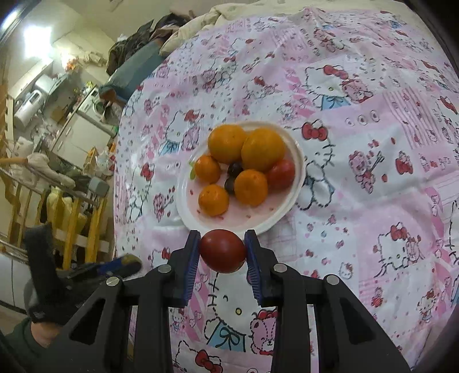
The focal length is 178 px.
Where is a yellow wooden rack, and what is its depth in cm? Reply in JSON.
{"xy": [72, 217], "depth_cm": 116.2}
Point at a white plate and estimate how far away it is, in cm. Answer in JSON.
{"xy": [281, 213], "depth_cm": 18.4}
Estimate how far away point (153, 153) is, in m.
0.372
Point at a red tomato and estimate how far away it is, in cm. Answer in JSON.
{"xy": [222, 250], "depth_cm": 10.9}
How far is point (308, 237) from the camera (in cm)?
17.2
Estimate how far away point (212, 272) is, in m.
0.221
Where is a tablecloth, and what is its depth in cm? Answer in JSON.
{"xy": [358, 200], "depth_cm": 16.1}
